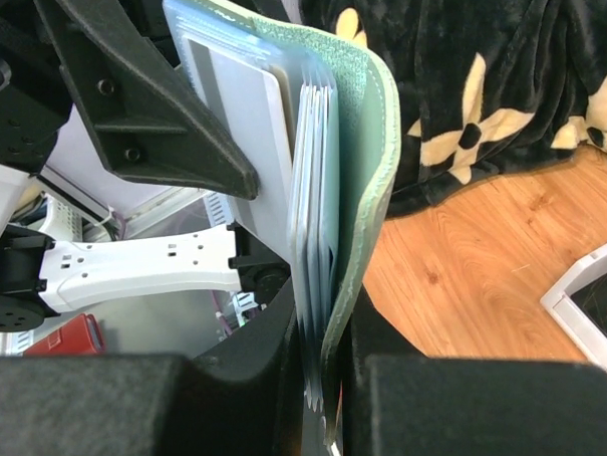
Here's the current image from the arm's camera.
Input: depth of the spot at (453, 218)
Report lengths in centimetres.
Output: 55.8
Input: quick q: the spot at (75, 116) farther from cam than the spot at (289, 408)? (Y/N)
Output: Y
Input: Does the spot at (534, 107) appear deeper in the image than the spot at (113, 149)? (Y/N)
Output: Y
